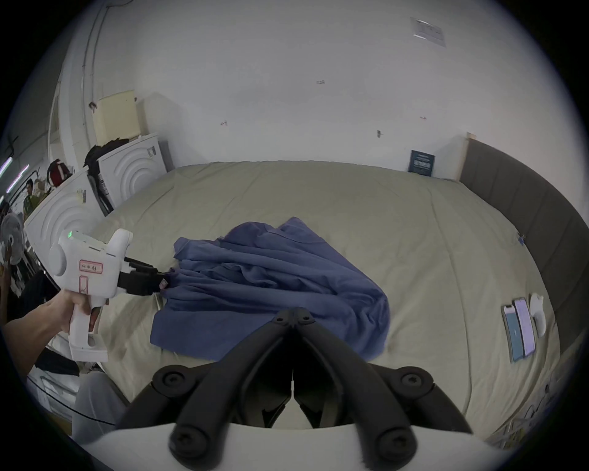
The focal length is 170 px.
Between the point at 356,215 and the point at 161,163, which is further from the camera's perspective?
the point at 161,163

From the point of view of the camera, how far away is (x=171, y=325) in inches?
8.41

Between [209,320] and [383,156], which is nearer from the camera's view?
[209,320]

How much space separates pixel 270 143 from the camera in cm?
98.9

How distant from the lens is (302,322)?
87 mm

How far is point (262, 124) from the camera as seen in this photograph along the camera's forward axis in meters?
0.918

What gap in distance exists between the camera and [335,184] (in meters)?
0.619

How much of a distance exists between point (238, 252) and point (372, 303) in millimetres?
251

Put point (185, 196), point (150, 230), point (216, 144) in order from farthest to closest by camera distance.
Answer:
point (216, 144) → point (185, 196) → point (150, 230)

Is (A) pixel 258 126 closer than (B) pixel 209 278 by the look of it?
No

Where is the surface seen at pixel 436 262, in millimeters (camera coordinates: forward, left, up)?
(302, -318, -60)

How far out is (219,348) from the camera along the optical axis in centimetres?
20.4

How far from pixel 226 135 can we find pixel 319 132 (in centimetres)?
62.2

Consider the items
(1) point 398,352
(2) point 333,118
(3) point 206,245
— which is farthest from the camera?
(2) point 333,118

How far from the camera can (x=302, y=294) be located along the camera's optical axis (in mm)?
252

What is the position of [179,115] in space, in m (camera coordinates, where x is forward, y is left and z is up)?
(0.933, 0.892, 0.929)

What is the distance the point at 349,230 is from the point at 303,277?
0.618 feet

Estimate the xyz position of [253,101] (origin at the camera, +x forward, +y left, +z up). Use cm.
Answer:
(83.2, 25.1, 81.8)

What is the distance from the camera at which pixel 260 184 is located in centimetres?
63.8

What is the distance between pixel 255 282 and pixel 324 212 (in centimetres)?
27.5

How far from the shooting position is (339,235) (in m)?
0.389

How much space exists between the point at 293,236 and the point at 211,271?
0.591ft

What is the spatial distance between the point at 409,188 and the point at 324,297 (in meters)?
0.618
